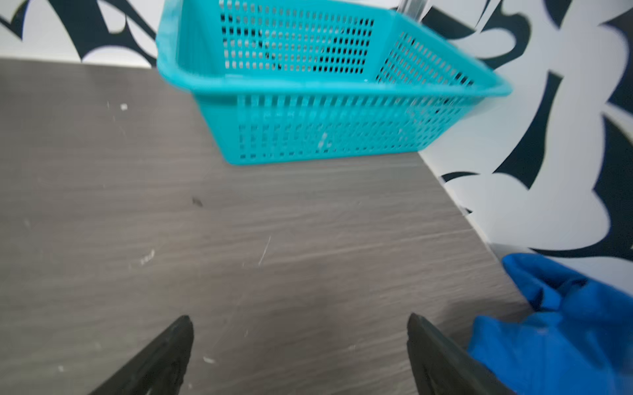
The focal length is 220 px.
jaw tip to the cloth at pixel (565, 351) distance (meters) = 0.188
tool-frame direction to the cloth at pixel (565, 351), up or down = down
